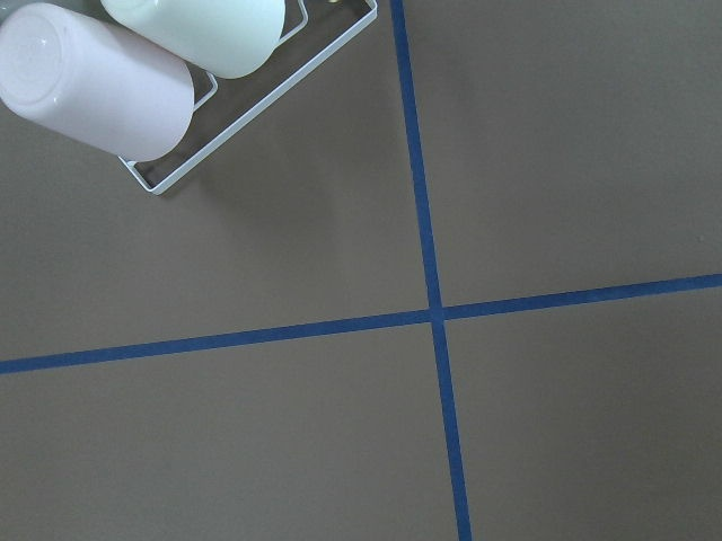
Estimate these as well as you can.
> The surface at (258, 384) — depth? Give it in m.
Roughly 0.404m from the viewpoint.
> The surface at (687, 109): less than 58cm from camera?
Yep.
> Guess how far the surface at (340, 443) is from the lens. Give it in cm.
Depth: 40.0cm.
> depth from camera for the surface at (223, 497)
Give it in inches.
Looks like 15.8in.
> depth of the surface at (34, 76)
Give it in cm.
Somewhere near 25.2cm.
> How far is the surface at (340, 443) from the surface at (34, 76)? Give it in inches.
Close to 12.0in.
